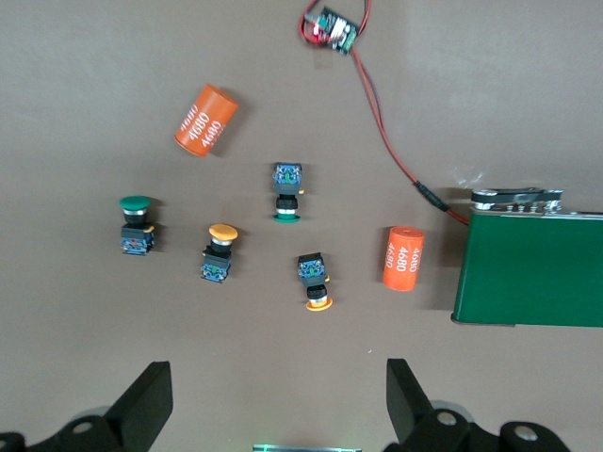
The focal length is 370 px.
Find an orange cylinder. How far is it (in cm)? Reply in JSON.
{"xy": [212, 110], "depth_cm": 43.4}
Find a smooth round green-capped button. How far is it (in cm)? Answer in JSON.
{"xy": [130, 202], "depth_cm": 48.9}
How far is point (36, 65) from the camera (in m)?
0.456
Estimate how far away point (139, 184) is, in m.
0.505
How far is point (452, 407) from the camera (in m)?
0.617
